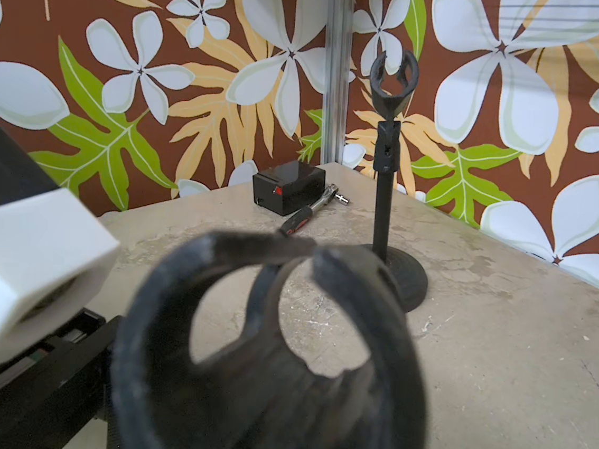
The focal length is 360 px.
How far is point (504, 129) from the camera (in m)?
0.50
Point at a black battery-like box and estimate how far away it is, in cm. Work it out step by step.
Location: (290, 184)
Edge pixels: (254, 199), (324, 176)
Size in pixels = √((324 − 254)² + (199 − 176)²) = 74 px
True size ≈ 12.1 cm
Depth = focal length × true size / size in pixels = 360 × 12.1 / 74 = 58.9 cm
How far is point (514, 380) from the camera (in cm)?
30.6
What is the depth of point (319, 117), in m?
0.76
